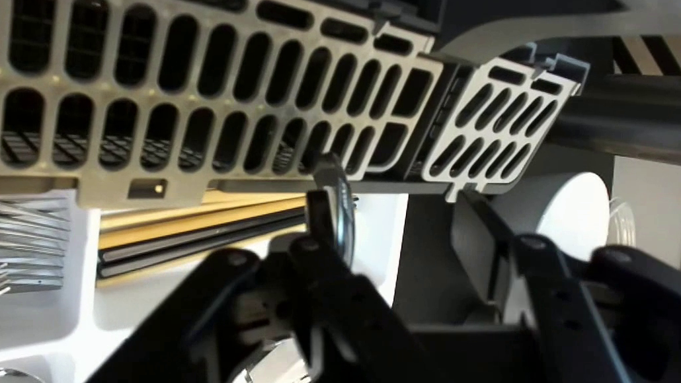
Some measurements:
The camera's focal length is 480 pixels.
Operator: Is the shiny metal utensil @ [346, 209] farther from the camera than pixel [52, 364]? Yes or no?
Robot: No.
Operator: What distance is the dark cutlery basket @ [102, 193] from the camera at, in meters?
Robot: 0.146
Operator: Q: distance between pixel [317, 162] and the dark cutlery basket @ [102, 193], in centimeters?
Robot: 7.6
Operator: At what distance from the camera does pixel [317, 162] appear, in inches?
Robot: 7.3
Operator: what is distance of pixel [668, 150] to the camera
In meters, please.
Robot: 0.487
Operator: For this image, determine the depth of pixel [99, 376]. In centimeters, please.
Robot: 8.1
